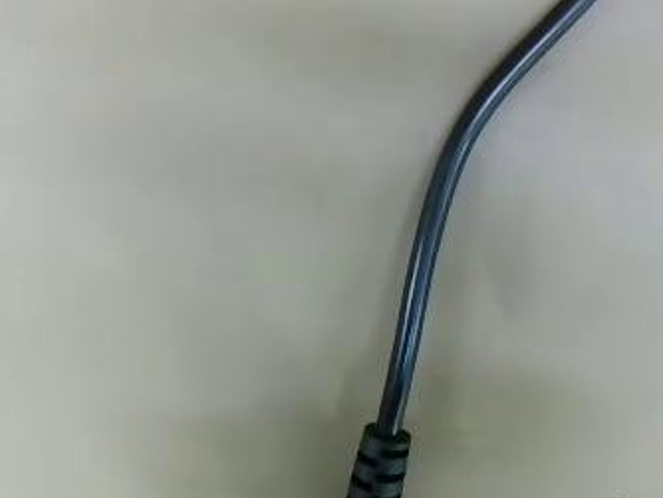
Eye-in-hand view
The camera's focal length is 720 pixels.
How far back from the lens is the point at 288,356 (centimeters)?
Close to 19.2 cm.
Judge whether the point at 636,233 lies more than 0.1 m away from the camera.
yes
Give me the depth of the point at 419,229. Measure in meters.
I'd say 0.176 m.
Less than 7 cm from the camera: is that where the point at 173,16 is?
no
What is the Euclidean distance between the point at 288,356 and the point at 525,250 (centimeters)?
roughly 6.8 cm
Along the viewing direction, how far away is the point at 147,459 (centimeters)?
Depth: 20.3 cm.
